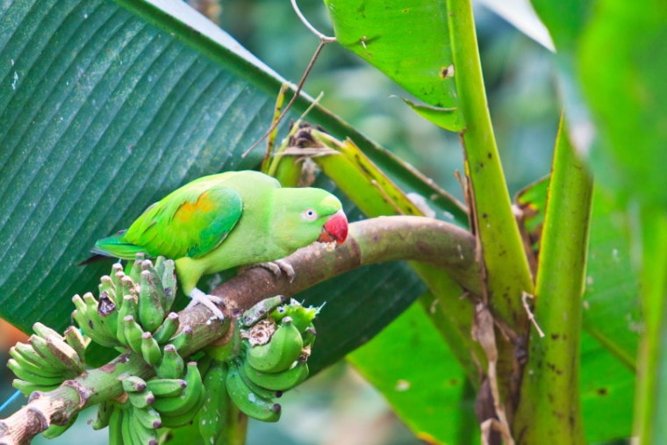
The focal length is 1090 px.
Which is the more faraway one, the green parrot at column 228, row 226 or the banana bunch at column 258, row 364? green parrot
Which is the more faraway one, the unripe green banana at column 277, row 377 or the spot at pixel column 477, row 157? spot at pixel column 477, row 157
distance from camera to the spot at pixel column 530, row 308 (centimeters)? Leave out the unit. 121
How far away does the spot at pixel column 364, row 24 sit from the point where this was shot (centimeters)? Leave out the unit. 115
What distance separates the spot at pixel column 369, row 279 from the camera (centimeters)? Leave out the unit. 137
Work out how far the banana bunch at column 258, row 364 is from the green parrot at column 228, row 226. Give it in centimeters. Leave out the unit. 24
